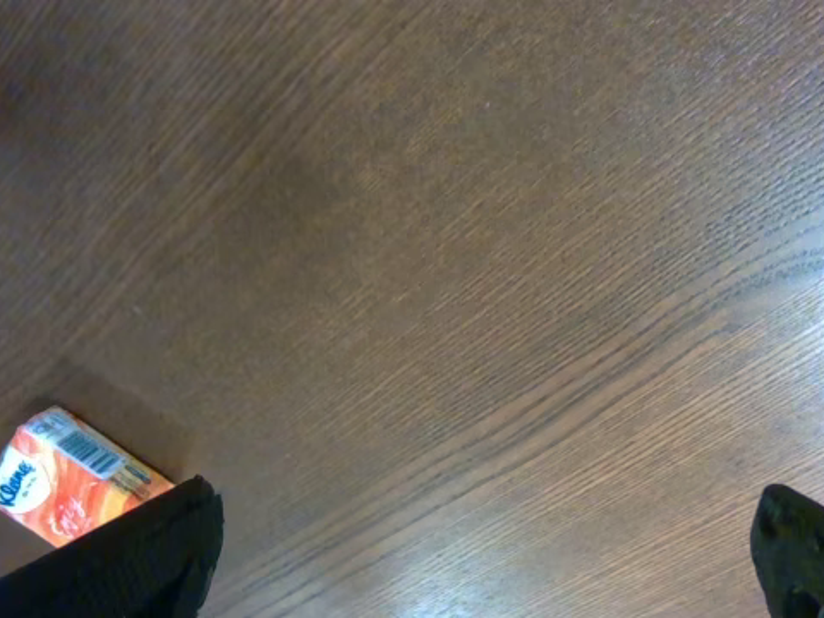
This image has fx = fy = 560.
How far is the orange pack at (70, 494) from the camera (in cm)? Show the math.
Actual size ≈ 5.7 cm
Edges: (42, 537), (107, 440)
Apparent size = √((107 - 42)² + (537 - 440)²) = 117 px
Distance = focal length · actual size / apparent size = 560 · 5.7 / 117 = 27.3 cm
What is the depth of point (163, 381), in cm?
26.9
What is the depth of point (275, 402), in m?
0.263
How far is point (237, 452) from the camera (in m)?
0.276
